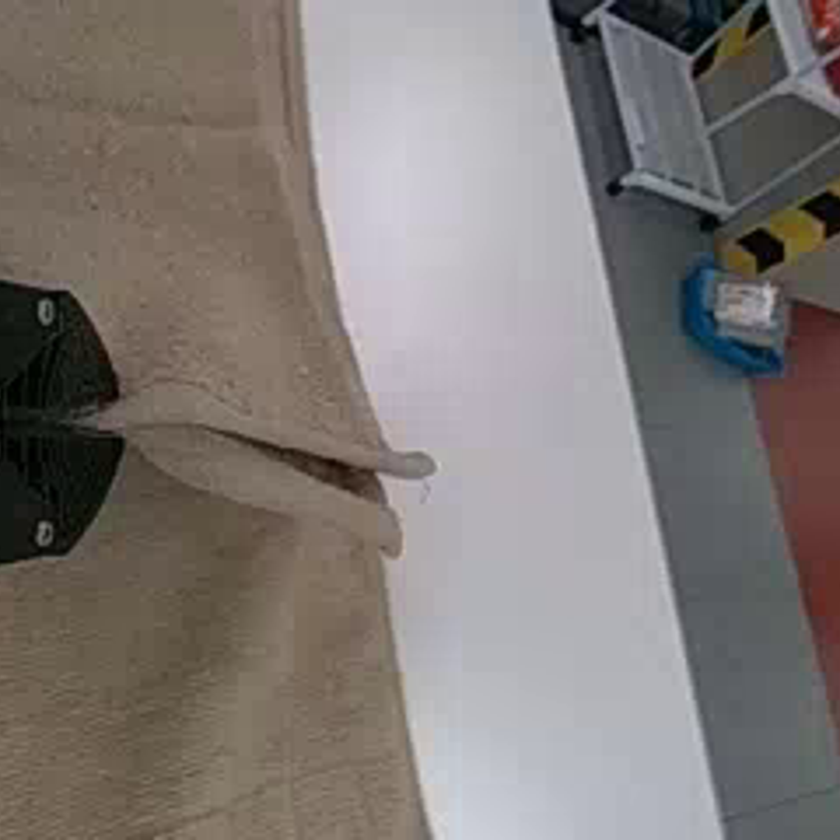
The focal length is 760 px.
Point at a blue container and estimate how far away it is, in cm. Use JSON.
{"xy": [705, 330], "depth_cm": 189.9}
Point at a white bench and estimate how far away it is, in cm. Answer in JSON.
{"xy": [498, 435], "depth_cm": 39.6}
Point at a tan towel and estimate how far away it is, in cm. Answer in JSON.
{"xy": [96, 698], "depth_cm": 24.8}
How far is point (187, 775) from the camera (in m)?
0.249
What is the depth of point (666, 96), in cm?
212.2
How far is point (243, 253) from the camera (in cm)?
32.8
